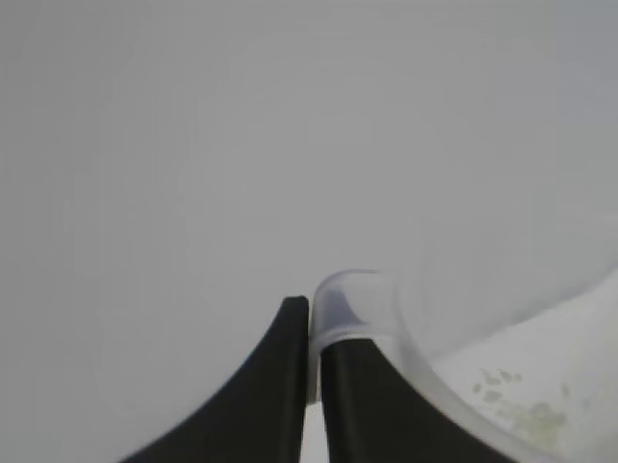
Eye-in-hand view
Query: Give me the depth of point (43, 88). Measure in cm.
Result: 37.9 centimetres
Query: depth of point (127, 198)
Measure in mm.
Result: 371 millimetres
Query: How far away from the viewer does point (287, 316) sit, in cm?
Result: 10.9 centimetres
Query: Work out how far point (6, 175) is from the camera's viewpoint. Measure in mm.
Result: 370 millimetres
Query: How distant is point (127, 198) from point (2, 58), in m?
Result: 0.144 metres
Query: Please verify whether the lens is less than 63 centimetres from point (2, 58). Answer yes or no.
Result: Yes
